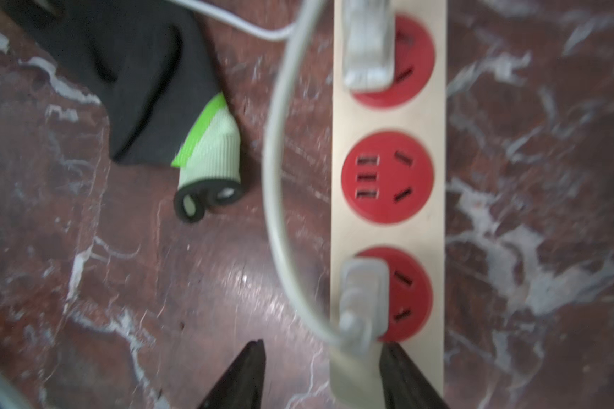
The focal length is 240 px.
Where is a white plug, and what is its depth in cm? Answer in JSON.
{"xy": [368, 15], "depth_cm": 7.6}
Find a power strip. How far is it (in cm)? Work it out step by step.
Position in the image: (387, 189)
Edges: (331, 196), (444, 197)
Apparent span = √((444 − 331)² + (197 − 196)²) = 113 px
True span ≈ 4.5 cm
Distance from the camera = focal length × true span / apparent span = 240 × 4.5 / 113 = 9.6 cm
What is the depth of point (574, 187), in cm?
10.8
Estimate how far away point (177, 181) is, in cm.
16.0
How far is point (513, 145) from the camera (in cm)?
11.4
